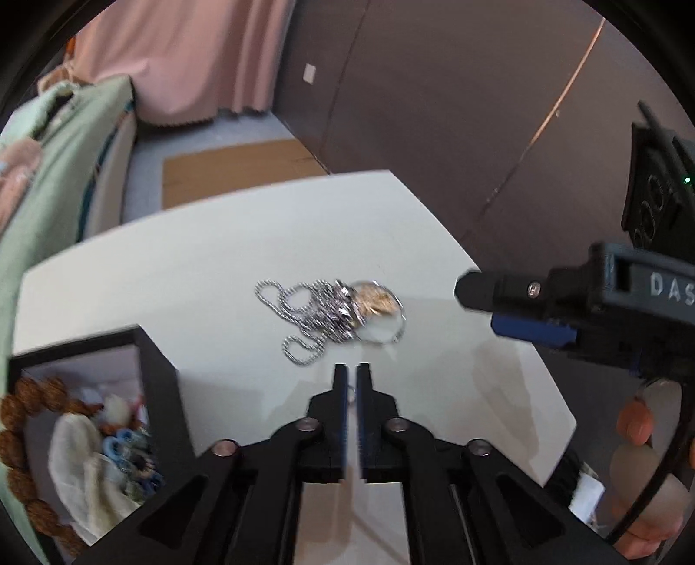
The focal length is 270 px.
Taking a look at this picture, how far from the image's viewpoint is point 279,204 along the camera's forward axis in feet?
0.739

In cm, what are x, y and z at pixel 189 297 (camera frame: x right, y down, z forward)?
(-10.9, -0.4, 15.9)

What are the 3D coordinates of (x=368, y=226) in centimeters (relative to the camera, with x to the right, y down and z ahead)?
(1.7, -6.9, 23.8)

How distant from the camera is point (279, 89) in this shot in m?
1.152

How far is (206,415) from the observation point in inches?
4.94

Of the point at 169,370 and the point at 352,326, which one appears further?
the point at 352,326

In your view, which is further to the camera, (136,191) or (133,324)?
(136,191)

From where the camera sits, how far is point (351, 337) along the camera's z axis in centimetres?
17.6

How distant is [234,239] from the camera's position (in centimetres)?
19.2

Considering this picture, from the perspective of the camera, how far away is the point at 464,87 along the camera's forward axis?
43.8cm

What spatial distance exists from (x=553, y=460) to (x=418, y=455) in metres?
0.212

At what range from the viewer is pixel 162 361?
106mm

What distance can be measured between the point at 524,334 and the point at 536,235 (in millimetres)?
452

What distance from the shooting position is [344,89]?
30.01 inches

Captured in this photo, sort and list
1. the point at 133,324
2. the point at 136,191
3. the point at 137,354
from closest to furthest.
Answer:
the point at 137,354 < the point at 133,324 < the point at 136,191

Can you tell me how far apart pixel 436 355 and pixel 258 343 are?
4.87 inches

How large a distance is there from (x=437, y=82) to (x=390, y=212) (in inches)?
22.01

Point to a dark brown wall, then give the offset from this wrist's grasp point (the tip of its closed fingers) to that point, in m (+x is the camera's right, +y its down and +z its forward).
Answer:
(455, 87), offset (0.259, -0.559, 0.325)
